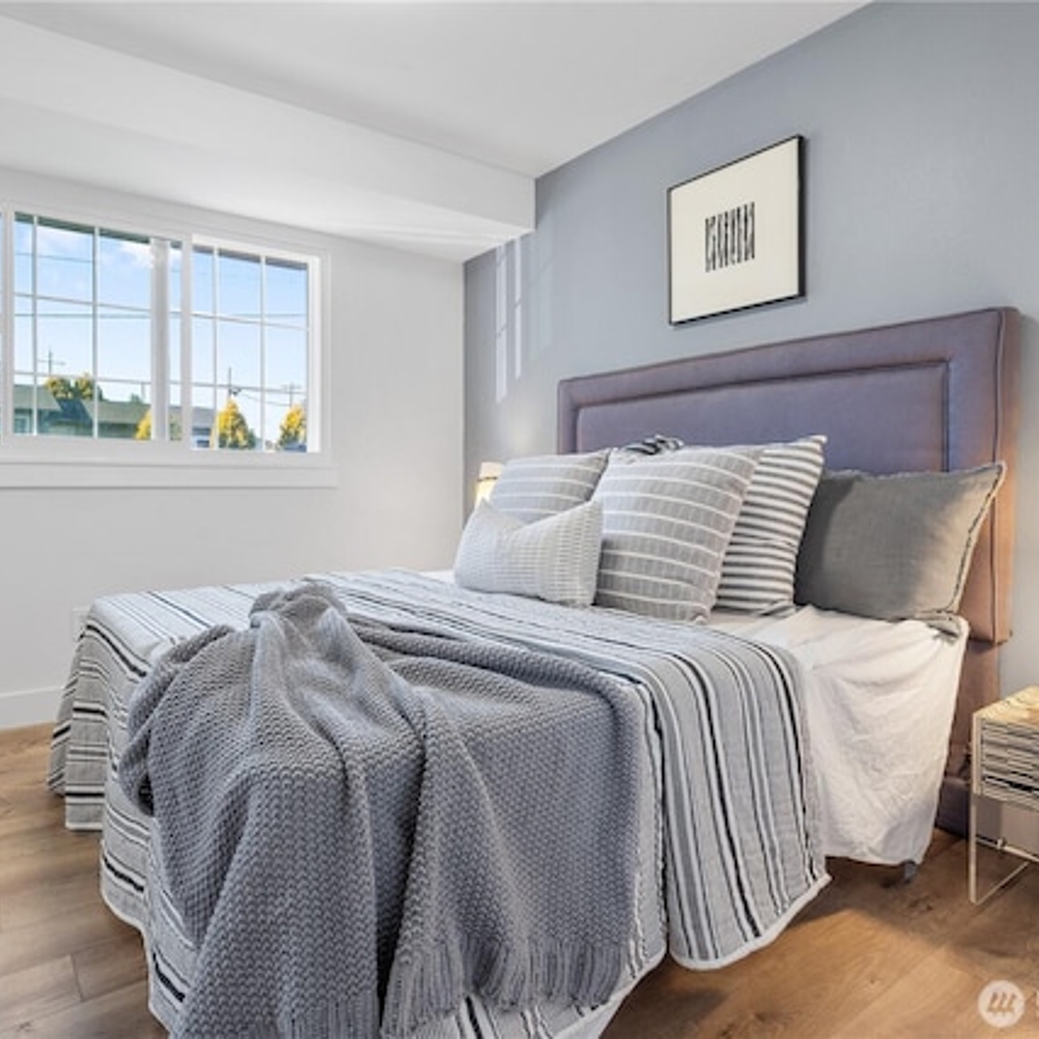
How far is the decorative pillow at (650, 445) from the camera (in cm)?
253.1
